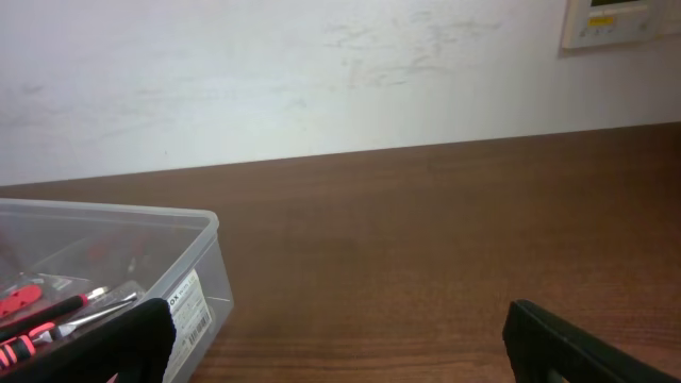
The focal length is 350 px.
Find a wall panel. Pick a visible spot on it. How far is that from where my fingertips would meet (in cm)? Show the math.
Where the fingertips would meet: at (336, 316), depth ≈ 9.5 cm
Wall panel: at (624, 21), depth ≈ 49.0 cm
Forward = object depth − fingertip depth = 49.0 − 9.5 = 39.5 cm
Right of the fingertips ≈ 41.1 cm
Down from the fingertips ≈ -27.6 cm
Total distance = √(forward² + right² + down²) = √(39.5² + 41.1² + (-27.6)²) = 63.3 cm
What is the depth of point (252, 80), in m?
0.559
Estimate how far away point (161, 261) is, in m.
0.331
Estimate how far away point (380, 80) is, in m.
0.553
